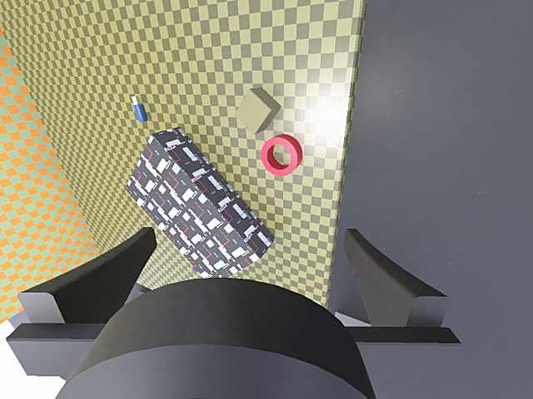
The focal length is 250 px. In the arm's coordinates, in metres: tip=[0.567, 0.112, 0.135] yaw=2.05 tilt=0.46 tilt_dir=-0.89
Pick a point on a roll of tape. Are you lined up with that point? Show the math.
Roll of tape: pixel (272, 161)
Spot straight below the gripper: (332, 147)
Gap right in the picture ≈ -0.071 m
Gap up in the picture ≈ -0.025 m
Picture right, in the arm's axes = (cos(yaw), sin(yaw)) = (cos(2.05), sin(2.05)) = (-0.461, 0.887)
Picture up, in the arm's axes = (-sin(yaw), cos(yaw)) = (-0.887, -0.461)
Move = gap right × picture right + gap up × picture up = -0.071 × (-0.461, 0.887) + (-0.025) × (-0.887, -0.461) = (0.055, -0.051) m
Target = tip + move = (0.567, 0.112) + (0.055, -0.051) = (0.622, 0.061) m
Distance to move = √(0.055² + (-0.051)²) = 0.075 m
Lined up (within 0.02 m)? 0.075 ≥ 0.02, so no
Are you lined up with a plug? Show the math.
Plug: pixel (139, 110)
Spot straight below the gripper: (332, 147)
Gap right in the picture ≈ -0.298 m
Gap up in the picture ≈ 0.023 m
Picture right, in the arm's axes = (cos(yaw), sin(yaw)) = (cos(2.05), sin(2.05)) = (-0.461, 0.887)
Picture up, in the arm's axes = (-sin(yaw), cos(yaw)) = (-0.887, -0.461)
Move = gap right × picture right + gap up × picture up = -0.298 × (-0.461, 0.887) + 0.023 × (-0.887, -0.461) = (0.117, -0.275) m
Target = tip + move = (0.567, 0.112) + (0.117, -0.275) = (0.684, -0.163) m
Distance to move = √(0.117² + (-0.275)²) = 0.299 m
Lined up (within 0.02 m)? 0.299 ≥ 0.02, so no
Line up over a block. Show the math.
Block: pixel (257, 110)
Spot straight below the gripper: (332, 147)
Gap right in the picture ≈ -0.081 m
Gap up in the picture ≈ 0.040 m
Picture right, in the arm's axes = (cos(yaw), sin(yaw)) = (cos(2.05), sin(2.05)) = (-0.461, 0.887)
Picture up, in the arm's axes = (-sin(yaw), cos(yaw)) = (-0.887, -0.461)
Move = gap right × picture right + gap up × picture up = -0.081 × (-0.461, 0.887) + 0.040 × (-0.887, -0.461) = (0.002, -0.090) m
Target = tip + move = (0.567, 0.112) + (0.002, -0.090) = (0.569, 0.022) m
Distance to move = √(0.002² + (-0.090)²) = 0.090 m
Lined up already (within 0.02 m)? 0.090 ≥ 0.02, so no
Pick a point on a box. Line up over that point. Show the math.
Box: pixel (196, 206)
Spot straight below the gripper: (332, 147)
Gap right in the picture ≈ -0.170 m
Gap up in the picture ≈ -0.095 m
Picture right, in the arm's axes = (cos(yaw), sin(yaw)) = (cos(2.05), sin(2.05)) = (-0.461, 0.887)
Picture up, in the arm's axes = (-sin(yaw), cos(yaw)) = (-0.887, -0.461)
Move = gap right × picture right + gap up × picture up = -0.170 × (-0.461, 0.887) + (-0.095) × (-0.887, -0.461) = (0.163, -0.107) m
Target = tip + move = (0.567, 0.112) + (0.163, -0.107) = (0.730, 0.005) m
Distance to move = √(0.163² + (-0.107)²) = 0.195 m
Lined up already (within 0.02 m)? 0.195 ≥ 0.02, so no
